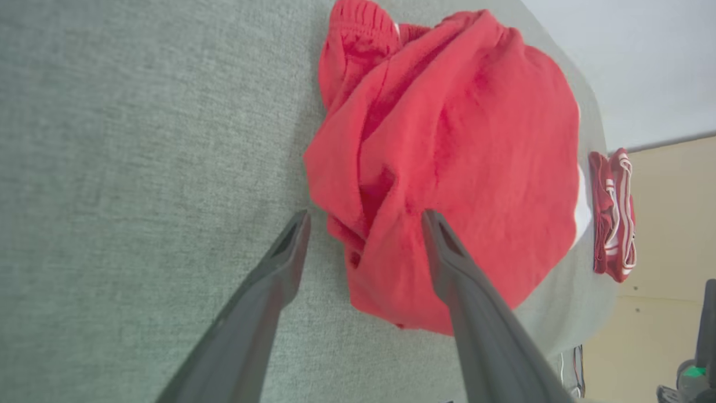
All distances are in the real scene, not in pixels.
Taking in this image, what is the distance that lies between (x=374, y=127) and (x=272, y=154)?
0.166ft

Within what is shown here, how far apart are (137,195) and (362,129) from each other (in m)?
0.091

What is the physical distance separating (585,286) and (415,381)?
1.303 feet

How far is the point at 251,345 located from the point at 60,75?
0.378 feet

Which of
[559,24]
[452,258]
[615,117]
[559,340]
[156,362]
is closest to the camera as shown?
[452,258]

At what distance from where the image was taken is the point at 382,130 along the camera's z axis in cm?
11.6

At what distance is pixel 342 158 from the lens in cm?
11.5

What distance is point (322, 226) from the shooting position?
0.485 ft

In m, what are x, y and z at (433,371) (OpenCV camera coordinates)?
(0.054, 0.122, 0.195)

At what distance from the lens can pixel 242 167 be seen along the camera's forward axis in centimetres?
12.8

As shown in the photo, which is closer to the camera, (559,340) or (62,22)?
(62,22)

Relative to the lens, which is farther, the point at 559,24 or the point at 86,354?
the point at 559,24

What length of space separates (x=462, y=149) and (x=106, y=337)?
16.8 centimetres

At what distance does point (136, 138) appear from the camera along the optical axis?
107 mm

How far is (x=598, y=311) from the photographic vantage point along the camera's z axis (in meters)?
0.466

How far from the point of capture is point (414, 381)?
7.18 inches

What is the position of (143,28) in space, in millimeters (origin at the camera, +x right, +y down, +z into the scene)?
(-85, -68, 110)

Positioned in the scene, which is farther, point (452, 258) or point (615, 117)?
point (615, 117)

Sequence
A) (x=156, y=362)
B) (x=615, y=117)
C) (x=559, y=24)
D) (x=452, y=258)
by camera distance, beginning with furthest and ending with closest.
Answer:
(x=615, y=117), (x=559, y=24), (x=156, y=362), (x=452, y=258)

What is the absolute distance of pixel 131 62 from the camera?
0.107 metres

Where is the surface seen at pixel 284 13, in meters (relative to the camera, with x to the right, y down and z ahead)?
(-0.038, -0.098, 0.148)

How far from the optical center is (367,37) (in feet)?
0.441

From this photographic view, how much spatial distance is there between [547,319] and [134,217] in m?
0.407
